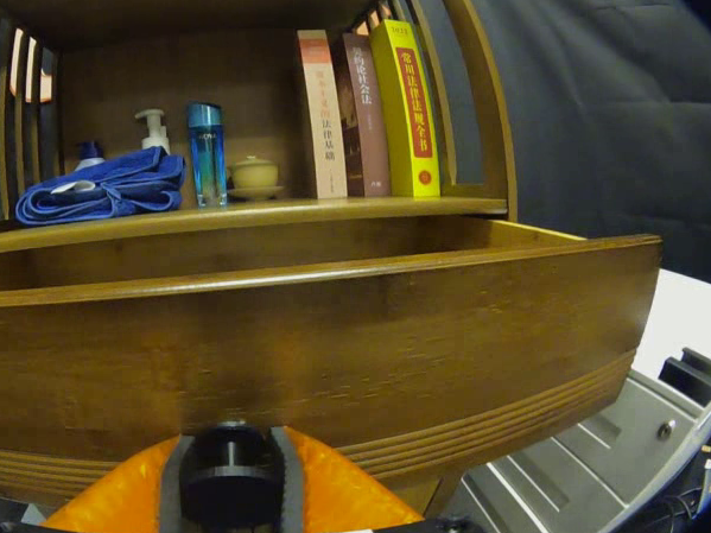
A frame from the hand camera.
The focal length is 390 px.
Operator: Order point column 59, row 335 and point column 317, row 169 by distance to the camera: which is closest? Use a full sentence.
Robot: Looking at point column 59, row 335 and point column 317, row 169, what sits nearer the lens is point column 59, row 335.
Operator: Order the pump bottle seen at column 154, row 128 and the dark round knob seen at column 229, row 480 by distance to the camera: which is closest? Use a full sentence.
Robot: Looking at the pump bottle seen at column 154, row 128 and the dark round knob seen at column 229, row 480, what sits nearer the lens is the dark round knob.
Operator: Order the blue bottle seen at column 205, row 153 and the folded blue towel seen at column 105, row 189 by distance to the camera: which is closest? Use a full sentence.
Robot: Looking at the blue bottle seen at column 205, row 153 and the folded blue towel seen at column 105, row 189, what sits nearer the lens is the folded blue towel.
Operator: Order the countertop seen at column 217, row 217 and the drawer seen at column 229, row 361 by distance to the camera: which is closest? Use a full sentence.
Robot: Looking at the countertop seen at column 217, row 217 and the drawer seen at column 229, row 361, what sits nearer the lens is the drawer.
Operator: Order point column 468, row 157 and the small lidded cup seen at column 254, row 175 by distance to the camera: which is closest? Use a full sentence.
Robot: Looking at point column 468, row 157 and the small lidded cup seen at column 254, row 175, what sits nearer the lens is the small lidded cup seen at column 254, row 175.
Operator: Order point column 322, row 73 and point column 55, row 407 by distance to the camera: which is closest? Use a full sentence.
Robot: Looking at point column 322, row 73 and point column 55, row 407, what sits nearer the lens is point column 55, row 407.
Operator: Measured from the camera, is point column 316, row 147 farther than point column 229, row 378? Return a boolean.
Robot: True
